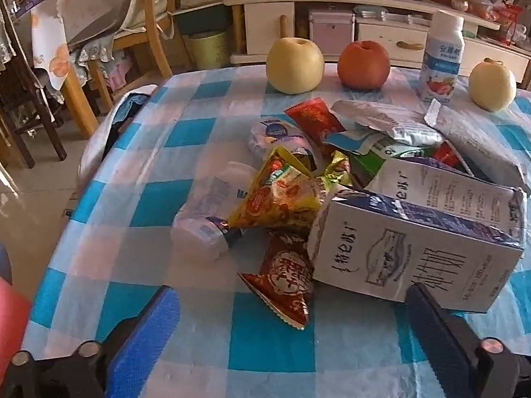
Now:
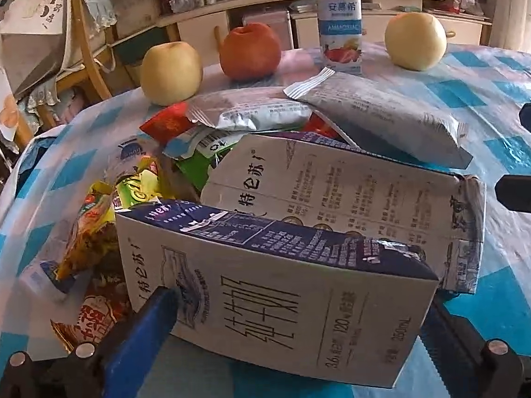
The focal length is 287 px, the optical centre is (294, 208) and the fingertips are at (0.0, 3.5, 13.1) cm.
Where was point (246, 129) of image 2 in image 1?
[406, 143]
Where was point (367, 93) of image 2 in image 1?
[472, 131]
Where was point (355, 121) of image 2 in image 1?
[468, 154]
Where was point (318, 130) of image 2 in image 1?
[447, 154]
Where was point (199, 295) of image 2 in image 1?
[401, 262]
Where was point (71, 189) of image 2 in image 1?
[194, 151]
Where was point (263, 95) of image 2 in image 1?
[407, 117]
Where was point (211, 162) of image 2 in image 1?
[386, 162]
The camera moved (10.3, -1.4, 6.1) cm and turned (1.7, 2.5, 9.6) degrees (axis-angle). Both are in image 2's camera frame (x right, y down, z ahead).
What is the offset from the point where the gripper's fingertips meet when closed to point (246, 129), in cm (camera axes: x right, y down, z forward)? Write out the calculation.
In image 1: (406, 143)
Lens distortion: too large to triangulate
Depth by eye ≈ 16.8 cm
Right of the camera ≈ -2.9 cm
Down from the camera ≈ -4.8 cm
From the fingertips = (right, down, depth) − fingertips = (-2.9, -4.8, 16.8) − (0.0, 3.5, 13.1) = (-2.9, -8.3, 3.7) cm
Would the fingertips close on that exact spot? no
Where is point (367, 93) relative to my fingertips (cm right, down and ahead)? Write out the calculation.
In image 1: (472, 131)
Lens distortion: too large to triangulate
Depth by eye ≈ 19.6 cm
Right of the camera ≈ 5.5 cm
Down from the camera ≈ -8.6 cm
From the fingertips = (right, down, depth) − fingertips = (5.5, -8.6, 19.6) − (0.0, 3.5, 13.1) = (5.5, -12.1, 6.5) cm
Would the fingertips close on that exact spot? no
